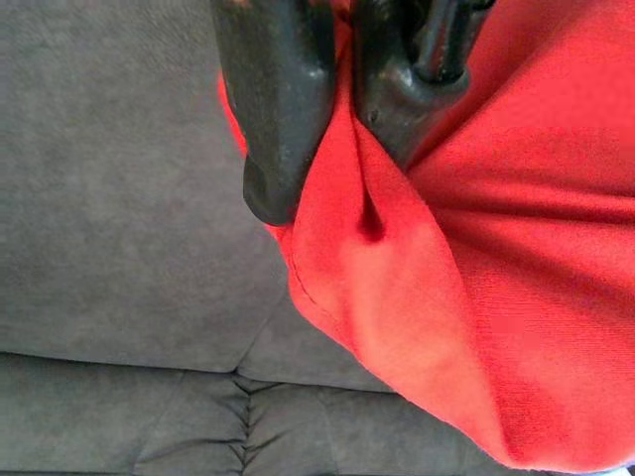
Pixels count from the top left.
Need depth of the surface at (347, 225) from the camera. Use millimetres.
62
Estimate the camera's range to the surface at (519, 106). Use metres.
0.092
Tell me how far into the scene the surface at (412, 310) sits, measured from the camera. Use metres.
0.066
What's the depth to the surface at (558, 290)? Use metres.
0.089
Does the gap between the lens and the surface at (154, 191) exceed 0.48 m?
No
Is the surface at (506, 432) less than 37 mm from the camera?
No
